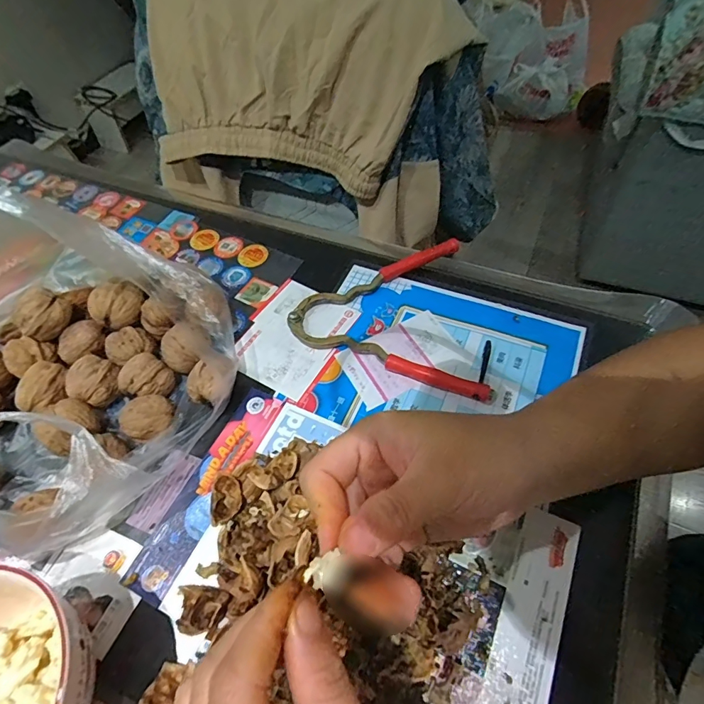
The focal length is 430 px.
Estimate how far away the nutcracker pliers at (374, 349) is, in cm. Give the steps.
Edge pixels: (289, 313), (492, 400)
Actual size across the view ≈ 19.4 cm
Apparent size = sqrt((492 - 289)^2 + (400 - 313)^2) = 221 px
Distance from the camera = focal length * actual size / apparent size = 430 * 19.4 / 221 = 37.7 cm
